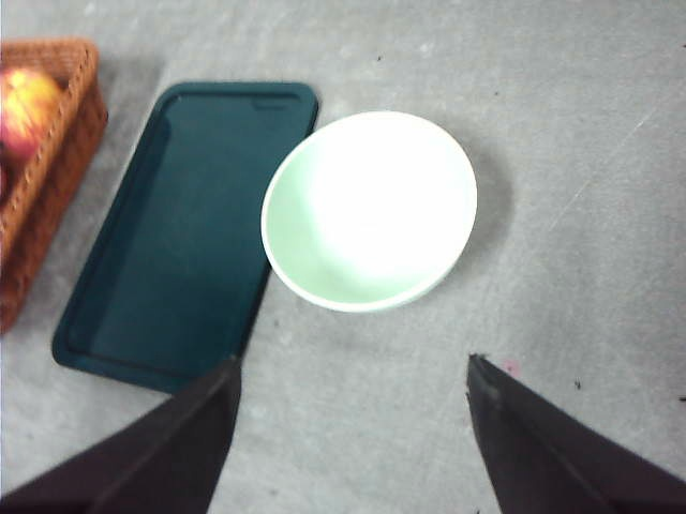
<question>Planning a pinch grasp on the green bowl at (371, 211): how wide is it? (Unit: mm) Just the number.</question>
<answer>137</answer>
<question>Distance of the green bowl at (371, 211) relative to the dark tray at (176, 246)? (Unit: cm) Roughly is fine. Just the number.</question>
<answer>16</answer>
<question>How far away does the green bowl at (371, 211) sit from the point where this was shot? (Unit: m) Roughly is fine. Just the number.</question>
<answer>0.36</answer>
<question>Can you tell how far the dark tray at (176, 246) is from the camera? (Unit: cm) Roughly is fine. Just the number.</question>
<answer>39</answer>
